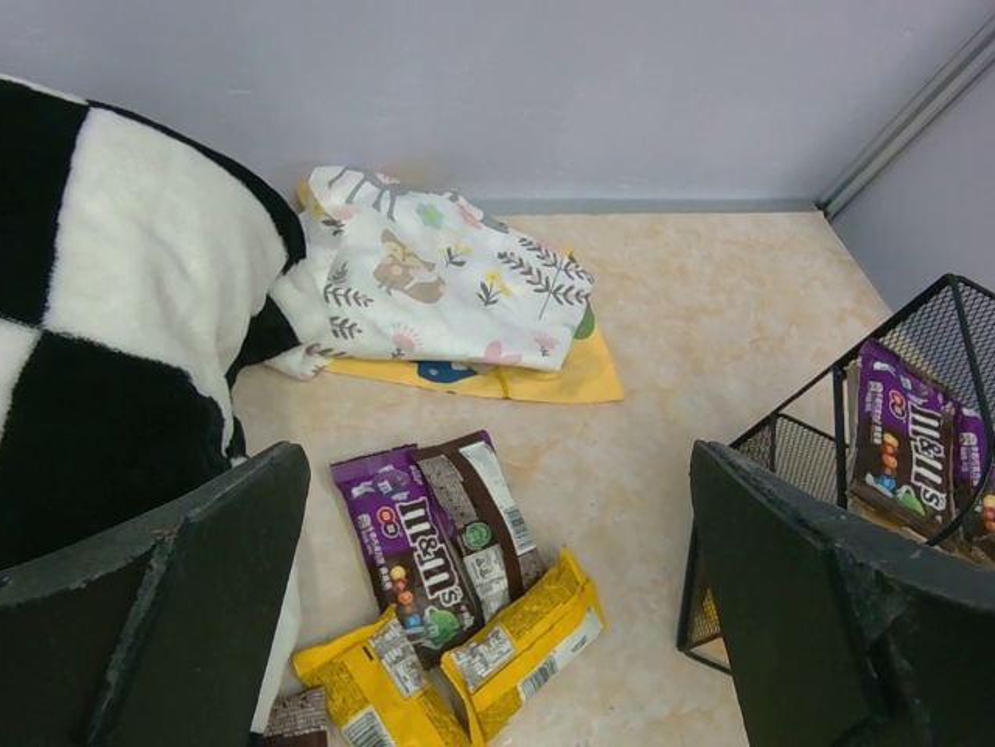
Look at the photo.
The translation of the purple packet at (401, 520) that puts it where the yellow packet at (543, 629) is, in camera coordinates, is 90 mm to the right, 63 mm down and 20 mm back.
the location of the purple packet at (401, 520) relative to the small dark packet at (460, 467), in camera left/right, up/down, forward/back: 37 mm to the left, 30 mm down and 30 mm back
